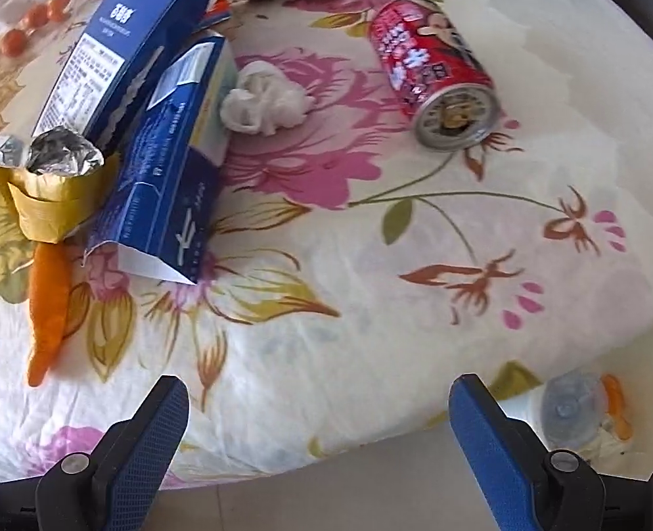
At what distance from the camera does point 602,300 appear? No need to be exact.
16 cm.
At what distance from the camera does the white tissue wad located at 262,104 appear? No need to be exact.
20 cm.
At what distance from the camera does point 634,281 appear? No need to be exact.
16 cm.
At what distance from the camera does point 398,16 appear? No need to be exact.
19 cm.
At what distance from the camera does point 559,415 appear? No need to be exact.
22 cm.
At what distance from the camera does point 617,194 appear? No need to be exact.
18 cm.
